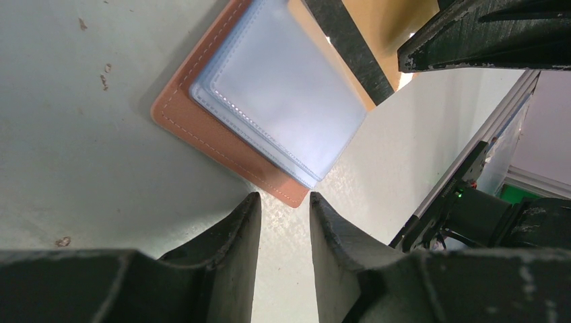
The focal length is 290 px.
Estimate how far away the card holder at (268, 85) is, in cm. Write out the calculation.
True size ~ 5.2 cm
Edge pixels: (246, 141), (320, 50)
Apparent size = sqrt((320 - 246)**2 + (141 - 50)**2) = 117 px
Distance = focal length * true size / apparent size = 290 * 5.2 / 117 = 12.9 cm
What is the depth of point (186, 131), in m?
0.107
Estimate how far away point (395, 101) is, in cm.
21.1
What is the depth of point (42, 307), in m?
0.029
